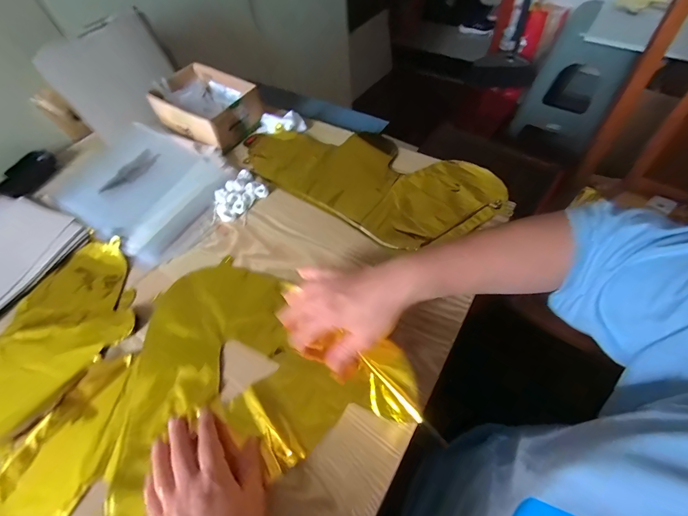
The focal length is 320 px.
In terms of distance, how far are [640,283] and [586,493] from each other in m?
0.161

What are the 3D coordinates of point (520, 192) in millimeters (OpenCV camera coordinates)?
(574, -213, 1049)

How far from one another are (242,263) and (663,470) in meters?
0.448

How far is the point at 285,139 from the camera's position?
602 millimetres

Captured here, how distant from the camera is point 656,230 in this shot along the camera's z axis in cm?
25.6

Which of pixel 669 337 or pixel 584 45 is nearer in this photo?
pixel 669 337

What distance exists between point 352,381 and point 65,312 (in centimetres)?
40.6

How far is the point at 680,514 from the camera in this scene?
16.6cm

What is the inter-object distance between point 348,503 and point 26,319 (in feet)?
1.592

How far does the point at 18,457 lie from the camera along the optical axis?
1.129ft

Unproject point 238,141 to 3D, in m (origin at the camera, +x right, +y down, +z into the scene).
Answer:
(-0.201, -0.221, 0.613)

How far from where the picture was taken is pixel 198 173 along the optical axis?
570 millimetres

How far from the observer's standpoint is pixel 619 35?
4.498ft

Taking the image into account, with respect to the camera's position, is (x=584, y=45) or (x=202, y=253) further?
(x=584, y=45)

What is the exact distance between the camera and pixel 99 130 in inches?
24.38

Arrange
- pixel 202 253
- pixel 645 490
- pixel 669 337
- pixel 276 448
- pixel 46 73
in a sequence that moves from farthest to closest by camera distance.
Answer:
pixel 46 73 > pixel 202 253 > pixel 276 448 > pixel 669 337 > pixel 645 490

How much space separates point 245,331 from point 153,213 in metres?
0.270

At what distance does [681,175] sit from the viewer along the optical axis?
929mm

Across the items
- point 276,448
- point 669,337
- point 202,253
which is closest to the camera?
point 669,337

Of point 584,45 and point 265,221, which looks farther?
point 584,45

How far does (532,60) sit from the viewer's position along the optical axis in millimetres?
1655

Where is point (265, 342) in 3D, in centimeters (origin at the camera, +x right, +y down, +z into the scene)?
(-9.7, 10.4, 40.0)

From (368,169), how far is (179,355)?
38.9 centimetres
